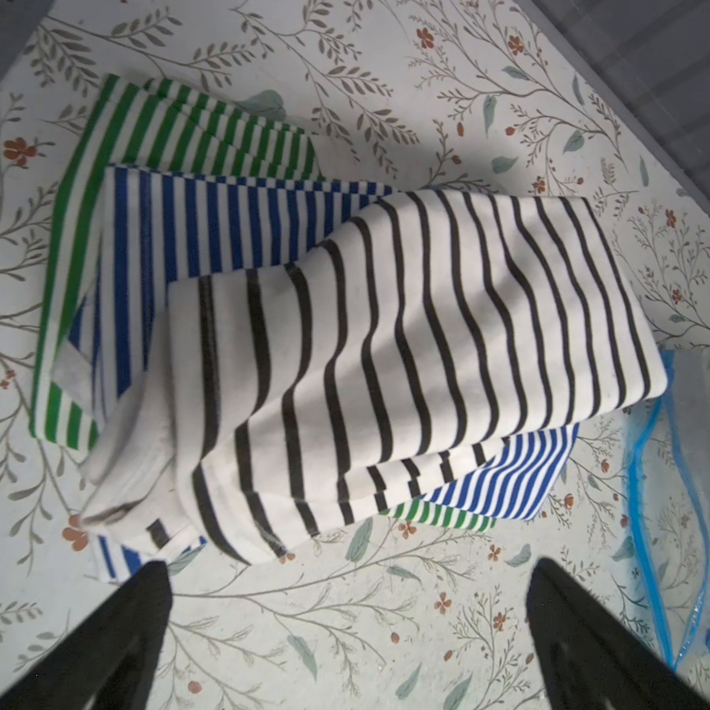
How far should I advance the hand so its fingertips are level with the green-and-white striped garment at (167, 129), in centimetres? 16.0
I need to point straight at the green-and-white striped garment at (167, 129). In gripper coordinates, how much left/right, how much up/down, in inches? left by 3.5, up by 3.6
